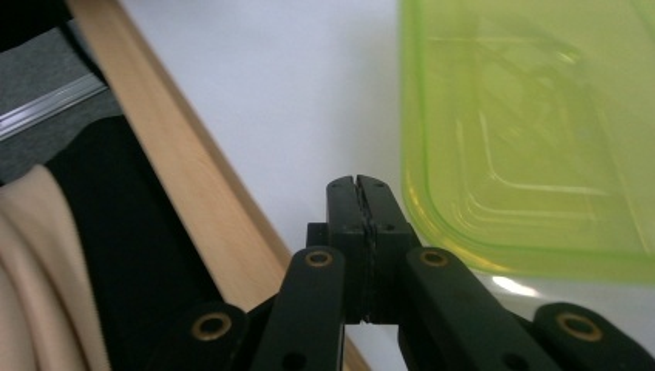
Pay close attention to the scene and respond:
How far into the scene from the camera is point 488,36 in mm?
192

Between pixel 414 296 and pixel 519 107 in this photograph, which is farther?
pixel 519 107

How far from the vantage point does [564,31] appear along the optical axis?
0.617 ft

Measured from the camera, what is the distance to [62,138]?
3.813 feet

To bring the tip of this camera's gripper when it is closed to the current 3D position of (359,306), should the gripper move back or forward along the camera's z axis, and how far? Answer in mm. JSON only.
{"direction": "back", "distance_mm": 34}

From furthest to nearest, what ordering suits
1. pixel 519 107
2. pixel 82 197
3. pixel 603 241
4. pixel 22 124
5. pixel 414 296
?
pixel 22 124 → pixel 82 197 → pixel 519 107 → pixel 603 241 → pixel 414 296

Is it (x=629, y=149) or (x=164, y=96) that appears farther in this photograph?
(x=164, y=96)

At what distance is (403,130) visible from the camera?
0.545 feet

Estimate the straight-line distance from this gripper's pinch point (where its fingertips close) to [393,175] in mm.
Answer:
46

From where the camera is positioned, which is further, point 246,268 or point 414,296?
point 246,268

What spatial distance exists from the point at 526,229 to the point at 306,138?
10.8 centimetres

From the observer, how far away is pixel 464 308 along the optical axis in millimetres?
54

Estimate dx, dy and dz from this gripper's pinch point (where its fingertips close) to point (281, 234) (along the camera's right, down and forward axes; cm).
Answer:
(-2.8, 1.4, 3.1)

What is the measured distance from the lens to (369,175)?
0.153m

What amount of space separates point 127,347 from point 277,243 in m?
0.148

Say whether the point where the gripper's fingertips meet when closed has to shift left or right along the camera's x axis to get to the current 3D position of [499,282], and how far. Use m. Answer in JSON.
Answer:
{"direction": "right", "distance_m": 0.057}

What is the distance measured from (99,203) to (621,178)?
0.325 m

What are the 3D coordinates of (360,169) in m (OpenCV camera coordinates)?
(0.016, -0.007, 0.155)

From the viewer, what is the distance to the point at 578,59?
180 millimetres

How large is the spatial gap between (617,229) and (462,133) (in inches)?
3.01

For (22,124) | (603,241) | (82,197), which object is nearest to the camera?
(603,241)

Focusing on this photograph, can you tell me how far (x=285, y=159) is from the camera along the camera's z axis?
0.160 m

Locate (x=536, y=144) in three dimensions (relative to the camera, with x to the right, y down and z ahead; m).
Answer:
(0.102, -0.020, 0.162)

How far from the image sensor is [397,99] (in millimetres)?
173

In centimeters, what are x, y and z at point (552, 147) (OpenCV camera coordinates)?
(10.9, -1.8, 16.1)

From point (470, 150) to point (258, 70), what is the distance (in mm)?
120

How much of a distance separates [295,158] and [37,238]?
0.213 m
